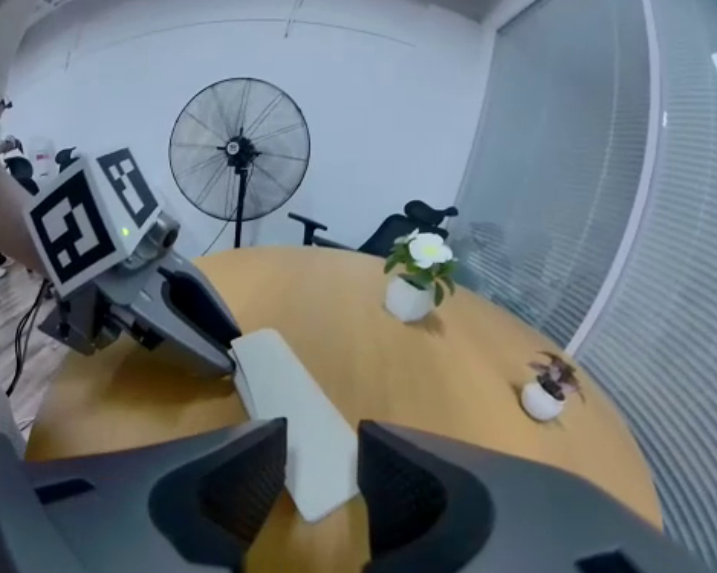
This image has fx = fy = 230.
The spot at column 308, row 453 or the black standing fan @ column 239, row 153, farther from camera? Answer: black standing fan @ column 239, row 153
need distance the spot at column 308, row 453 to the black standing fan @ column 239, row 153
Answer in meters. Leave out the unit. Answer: 1.39
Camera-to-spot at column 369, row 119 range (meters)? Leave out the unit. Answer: 1.38
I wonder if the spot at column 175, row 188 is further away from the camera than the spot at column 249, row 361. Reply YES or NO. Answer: YES
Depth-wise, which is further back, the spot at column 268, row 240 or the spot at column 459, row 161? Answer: spot at column 268, row 240
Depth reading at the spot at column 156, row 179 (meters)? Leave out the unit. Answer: 1.35
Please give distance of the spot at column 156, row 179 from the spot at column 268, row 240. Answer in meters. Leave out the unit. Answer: 1.10
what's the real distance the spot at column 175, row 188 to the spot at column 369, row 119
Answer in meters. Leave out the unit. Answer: 1.55
